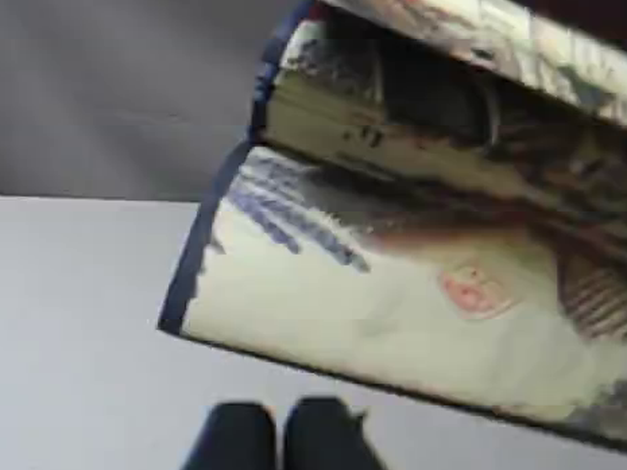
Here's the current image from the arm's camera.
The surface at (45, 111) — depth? The distance between the lens and the surface at (45, 111) is 1.367m.
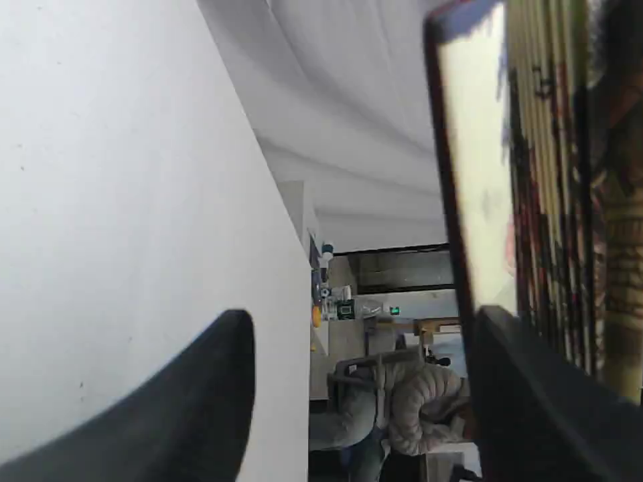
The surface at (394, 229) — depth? The distance between the lens and the surface at (394, 229) is 2.325m.
